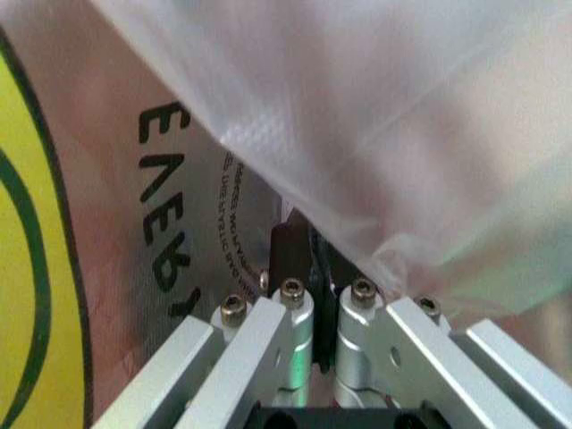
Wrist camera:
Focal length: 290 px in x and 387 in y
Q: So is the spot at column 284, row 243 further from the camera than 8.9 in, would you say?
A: no
